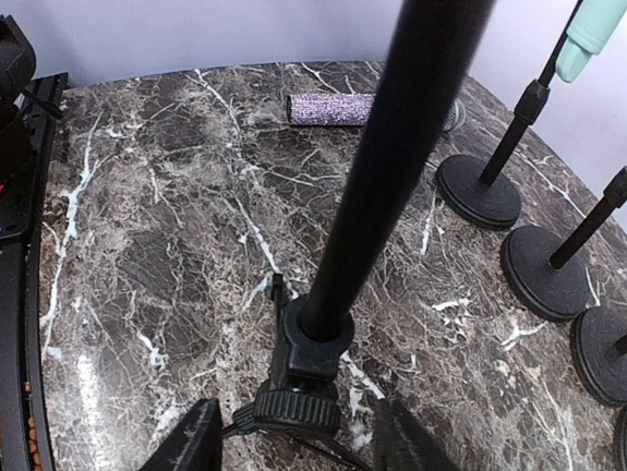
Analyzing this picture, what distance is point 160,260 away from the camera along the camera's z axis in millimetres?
274

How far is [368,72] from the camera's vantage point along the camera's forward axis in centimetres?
55.2

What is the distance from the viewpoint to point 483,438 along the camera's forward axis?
0.226 m

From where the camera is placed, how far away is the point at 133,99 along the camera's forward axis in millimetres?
401

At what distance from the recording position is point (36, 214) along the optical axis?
272 mm

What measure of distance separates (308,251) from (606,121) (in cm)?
52.0

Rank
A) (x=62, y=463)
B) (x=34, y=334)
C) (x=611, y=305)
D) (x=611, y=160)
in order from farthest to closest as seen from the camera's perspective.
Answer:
(x=611, y=160) > (x=611, y=305) > (x=34, y=334) > (x=62, y=463)

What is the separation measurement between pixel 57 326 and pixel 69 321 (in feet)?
0.034

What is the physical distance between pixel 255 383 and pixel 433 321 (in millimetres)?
147

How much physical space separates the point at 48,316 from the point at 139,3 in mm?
418

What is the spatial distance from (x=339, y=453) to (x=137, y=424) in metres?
0.127

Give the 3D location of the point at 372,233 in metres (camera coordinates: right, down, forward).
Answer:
(0.010, 0.000, 0.062)

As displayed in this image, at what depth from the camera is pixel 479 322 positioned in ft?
0.957

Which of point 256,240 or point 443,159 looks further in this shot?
point 443,159

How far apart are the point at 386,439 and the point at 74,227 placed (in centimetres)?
30.1

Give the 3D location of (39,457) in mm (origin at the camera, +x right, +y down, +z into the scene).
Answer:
(-170, 143, 162)

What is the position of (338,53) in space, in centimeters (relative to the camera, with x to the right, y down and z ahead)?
(4.6, -31.5, 59.7)

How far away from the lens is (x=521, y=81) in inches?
22.60

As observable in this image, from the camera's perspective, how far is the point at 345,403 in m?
0.231

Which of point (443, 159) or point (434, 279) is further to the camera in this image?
point (443, 159)

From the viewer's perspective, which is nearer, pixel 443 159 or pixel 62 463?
pixel 62 463

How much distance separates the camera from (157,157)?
0.344 metres

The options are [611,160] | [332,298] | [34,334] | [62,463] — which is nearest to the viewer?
[332,298]
